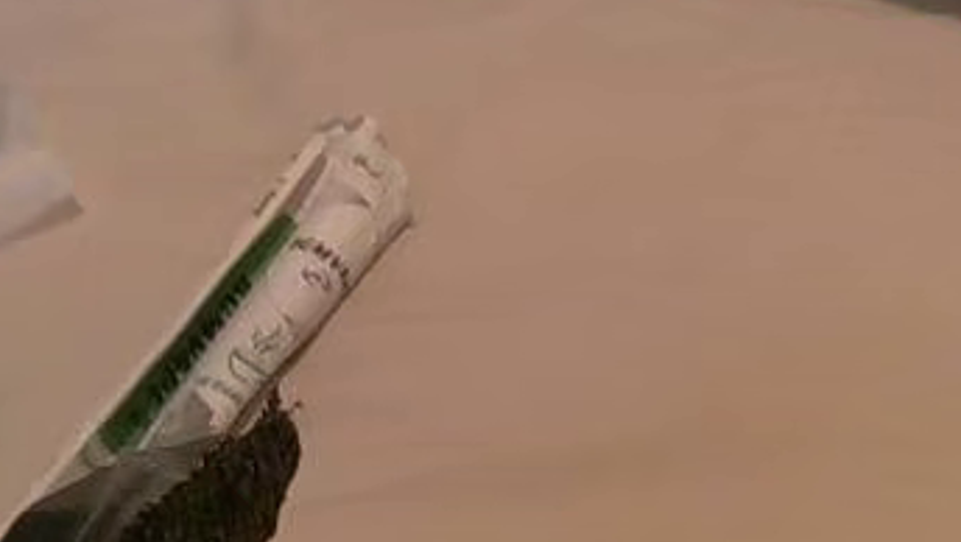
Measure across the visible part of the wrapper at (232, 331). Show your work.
Actual size: about 2.6 cm
Edges: (193, 300), (283, 371)
Size in pixels = sqrt((283 - 193)^2 + (371 - 300)^2) = 115 px
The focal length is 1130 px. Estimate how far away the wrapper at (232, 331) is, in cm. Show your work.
Depth = focal length * actual size / size in pixels = 1130 * 2.6 / 115 = 25.5 cm
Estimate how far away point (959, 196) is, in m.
0.284
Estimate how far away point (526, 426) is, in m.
0.249
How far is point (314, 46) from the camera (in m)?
0.328
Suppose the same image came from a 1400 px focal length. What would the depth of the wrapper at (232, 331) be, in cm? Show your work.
Depth = focal length * actual size / size in pixels = 1400 * 2.6 / 115 = 31.7 cm
